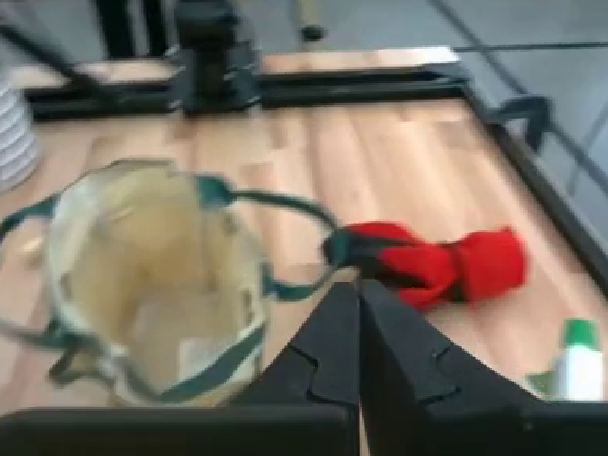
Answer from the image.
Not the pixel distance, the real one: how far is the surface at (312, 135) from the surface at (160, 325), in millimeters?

About 339 millimeters.

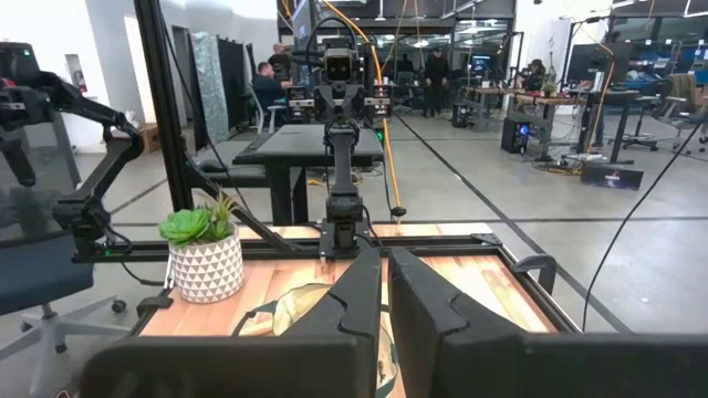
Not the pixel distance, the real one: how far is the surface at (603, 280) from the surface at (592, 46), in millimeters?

About 3199 millimeters.

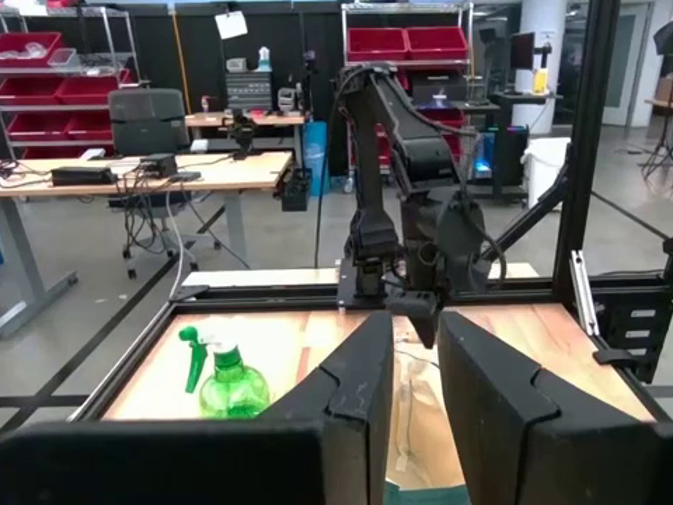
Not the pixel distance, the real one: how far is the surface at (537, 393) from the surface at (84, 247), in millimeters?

About 3947 millimeters.

